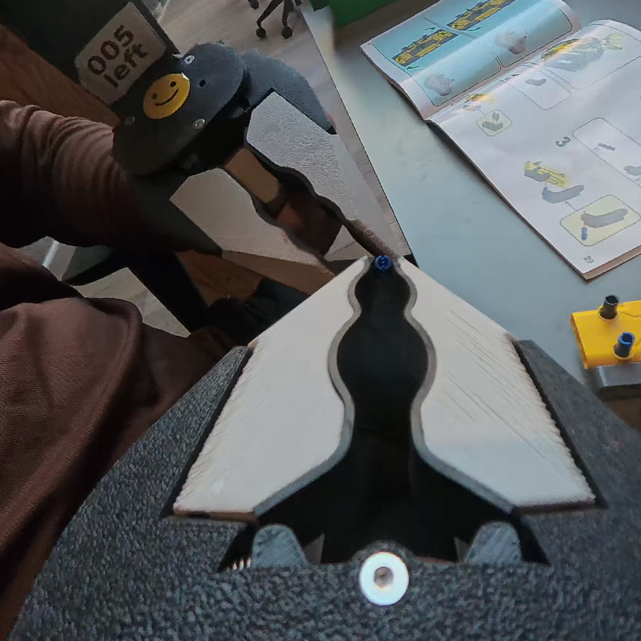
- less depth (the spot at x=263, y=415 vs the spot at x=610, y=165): the spot at x=263, y=415
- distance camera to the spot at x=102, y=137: 334 millimetres
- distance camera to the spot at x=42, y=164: 344 millimetres
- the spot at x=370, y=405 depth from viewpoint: 182 millimetres
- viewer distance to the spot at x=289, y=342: 100 millimetres
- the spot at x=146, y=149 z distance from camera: 205 millimetres
